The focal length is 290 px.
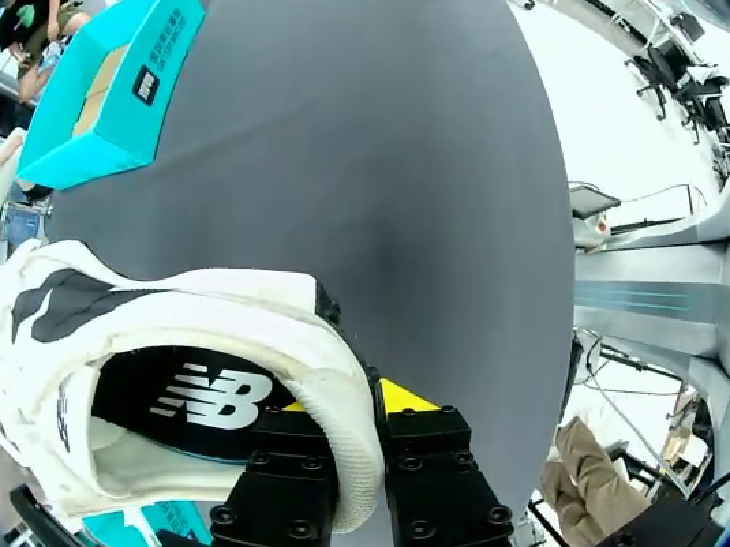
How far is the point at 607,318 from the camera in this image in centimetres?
53.5

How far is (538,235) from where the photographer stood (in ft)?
1.208

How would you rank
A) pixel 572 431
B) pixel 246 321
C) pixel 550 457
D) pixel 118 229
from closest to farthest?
pixel 246 321, pixel 118 229, pixel 572 431, pixel 550 457

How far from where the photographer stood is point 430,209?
0.357m

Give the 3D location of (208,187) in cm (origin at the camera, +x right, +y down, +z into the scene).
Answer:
(-21.2, -11.6, 33.7)

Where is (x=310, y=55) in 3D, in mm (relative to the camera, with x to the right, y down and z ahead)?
(-84, -337, 346)

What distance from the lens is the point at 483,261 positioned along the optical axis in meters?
0.362

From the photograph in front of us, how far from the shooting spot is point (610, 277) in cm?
51.5

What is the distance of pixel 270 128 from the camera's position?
343mm

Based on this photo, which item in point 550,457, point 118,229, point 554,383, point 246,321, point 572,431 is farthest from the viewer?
point 550,457

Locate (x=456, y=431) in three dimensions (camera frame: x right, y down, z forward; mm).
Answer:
(26, 45, 71)

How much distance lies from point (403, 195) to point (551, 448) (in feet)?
5.746

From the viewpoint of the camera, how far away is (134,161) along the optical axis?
302 millimetres

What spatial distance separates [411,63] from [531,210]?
291 mm

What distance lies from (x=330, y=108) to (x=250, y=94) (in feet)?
0.416

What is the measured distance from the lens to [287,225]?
345 millimetres

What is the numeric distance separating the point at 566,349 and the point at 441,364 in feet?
0.750

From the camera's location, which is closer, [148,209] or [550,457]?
[148,209]

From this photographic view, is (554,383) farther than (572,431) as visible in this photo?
No

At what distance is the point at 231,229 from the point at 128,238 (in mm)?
187

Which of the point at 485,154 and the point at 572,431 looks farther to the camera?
the point at 572,431

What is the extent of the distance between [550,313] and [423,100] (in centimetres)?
36.8

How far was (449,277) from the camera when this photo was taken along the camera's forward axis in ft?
1.176
